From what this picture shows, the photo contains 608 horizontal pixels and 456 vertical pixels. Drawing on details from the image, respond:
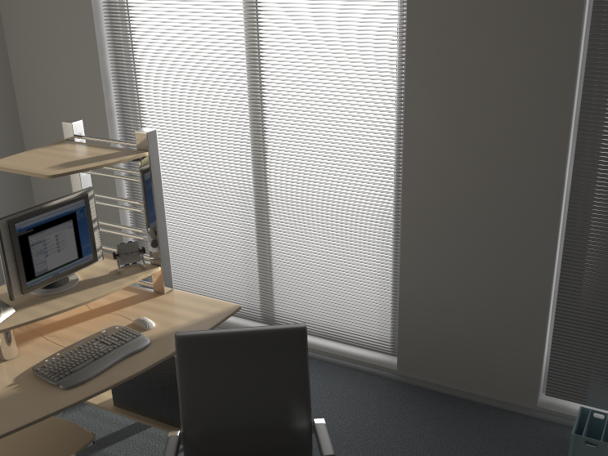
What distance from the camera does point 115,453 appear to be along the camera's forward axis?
12.0 feet

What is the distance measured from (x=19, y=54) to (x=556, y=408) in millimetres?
3958

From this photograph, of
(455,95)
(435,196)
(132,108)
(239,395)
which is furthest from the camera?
(132,108)

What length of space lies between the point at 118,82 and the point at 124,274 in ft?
5.18

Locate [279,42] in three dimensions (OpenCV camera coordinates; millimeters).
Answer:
(-128, -997, 3912)

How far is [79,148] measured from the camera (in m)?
3.47

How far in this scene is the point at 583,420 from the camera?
3591 millimetres

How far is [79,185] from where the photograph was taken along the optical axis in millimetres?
3697

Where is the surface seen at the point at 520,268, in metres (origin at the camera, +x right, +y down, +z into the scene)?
(1.09, 0.20, 3.60)

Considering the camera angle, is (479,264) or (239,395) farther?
(479,264)

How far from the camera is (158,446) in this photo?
3.69m

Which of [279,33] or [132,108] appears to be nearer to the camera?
[279,33]

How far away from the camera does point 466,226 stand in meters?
3.67

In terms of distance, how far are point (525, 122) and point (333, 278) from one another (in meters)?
1.48

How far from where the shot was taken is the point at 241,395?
2.66m

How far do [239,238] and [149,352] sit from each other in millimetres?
1471

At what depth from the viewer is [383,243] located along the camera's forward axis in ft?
13.2

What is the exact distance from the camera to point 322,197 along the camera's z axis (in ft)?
13.5

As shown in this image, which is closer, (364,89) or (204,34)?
(364,89)

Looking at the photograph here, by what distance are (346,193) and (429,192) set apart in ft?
1.70

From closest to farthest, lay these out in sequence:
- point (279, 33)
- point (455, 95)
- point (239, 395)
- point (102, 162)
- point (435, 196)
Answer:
point (239, 395) < point (102, 162) < point (455, 95) < point (435, 196) < point (279, 33)

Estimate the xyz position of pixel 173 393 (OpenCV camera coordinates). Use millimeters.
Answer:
(-634, 806, 3528)

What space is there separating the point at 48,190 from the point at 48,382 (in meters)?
2.48
